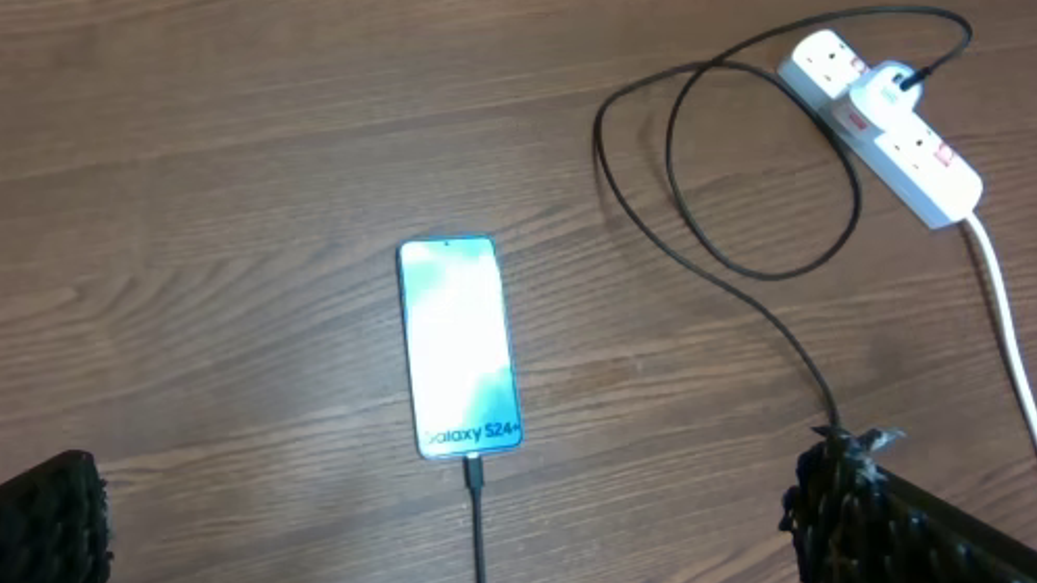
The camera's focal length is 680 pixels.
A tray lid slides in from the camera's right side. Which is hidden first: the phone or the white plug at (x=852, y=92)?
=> the white plug
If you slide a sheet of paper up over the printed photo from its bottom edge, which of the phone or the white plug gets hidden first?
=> the phone
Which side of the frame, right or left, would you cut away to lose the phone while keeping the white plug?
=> left
